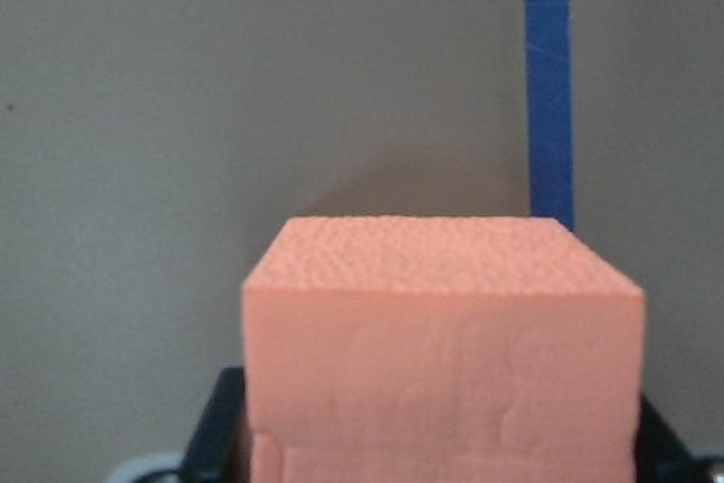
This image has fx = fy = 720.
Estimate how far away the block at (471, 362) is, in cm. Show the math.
Real size: about 5.9 cm
Edges: (245, 362), (642, 362)
Size in pixels = 642 - 245 = 397 px
Depth = focal length * real size / size in pixels = 720 * 5.9 / 397 = 10.7 cm
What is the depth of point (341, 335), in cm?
10.7
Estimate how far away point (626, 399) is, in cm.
10.7
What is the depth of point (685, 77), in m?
0.161
